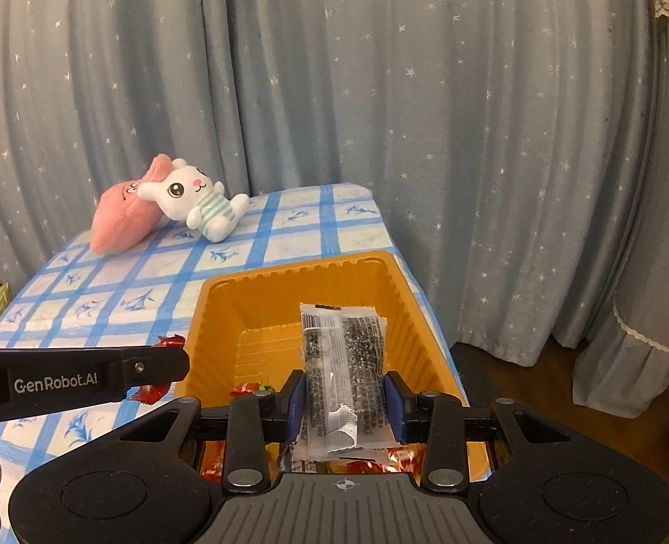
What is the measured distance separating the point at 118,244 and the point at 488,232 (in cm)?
97.8

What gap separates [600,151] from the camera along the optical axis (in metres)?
0.686

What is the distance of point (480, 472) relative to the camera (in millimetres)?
149

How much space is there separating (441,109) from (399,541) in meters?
0.822

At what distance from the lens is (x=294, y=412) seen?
0.098 metres

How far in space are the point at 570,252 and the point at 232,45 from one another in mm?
1069

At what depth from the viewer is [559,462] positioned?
5.1 cm

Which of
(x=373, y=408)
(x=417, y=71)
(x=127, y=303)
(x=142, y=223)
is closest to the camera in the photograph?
(x=373, y=408)

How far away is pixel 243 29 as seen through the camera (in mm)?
605

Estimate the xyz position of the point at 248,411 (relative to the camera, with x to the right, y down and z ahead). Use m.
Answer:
(-0.023, 0.036, 0.084)

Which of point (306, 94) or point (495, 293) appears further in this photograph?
point (495, 293)

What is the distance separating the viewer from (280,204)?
696 millimetres

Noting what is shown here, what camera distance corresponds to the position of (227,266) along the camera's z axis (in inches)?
19.85

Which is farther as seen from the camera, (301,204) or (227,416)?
(301,204)

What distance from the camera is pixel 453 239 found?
944 millimetres

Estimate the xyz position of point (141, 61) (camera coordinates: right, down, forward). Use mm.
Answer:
(-484, -540, 642)

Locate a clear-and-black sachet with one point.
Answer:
(344, 369)

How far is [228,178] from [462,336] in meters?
0.986
